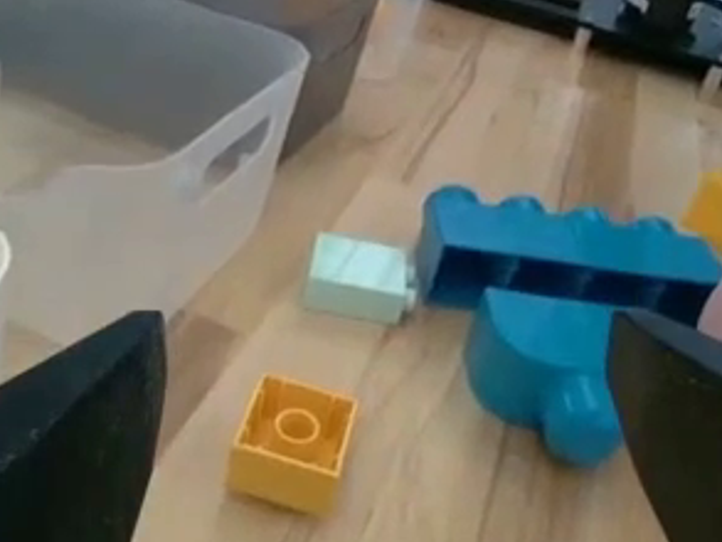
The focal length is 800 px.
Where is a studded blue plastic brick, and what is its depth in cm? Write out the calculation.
Location: (538, 336)
Edges: (538, 432), (557, 298)
Apparent size = sqrt((557 - 538)**2 + (432 - 298)**2) = 135 px
Real size ~ 4.9 cm
Distance = focal length * real size / apparent size = 800 * 4.9 / 135 = 29.0 cm
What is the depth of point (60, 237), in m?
0.248
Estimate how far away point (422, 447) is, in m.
0.272
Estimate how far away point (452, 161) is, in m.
0.453
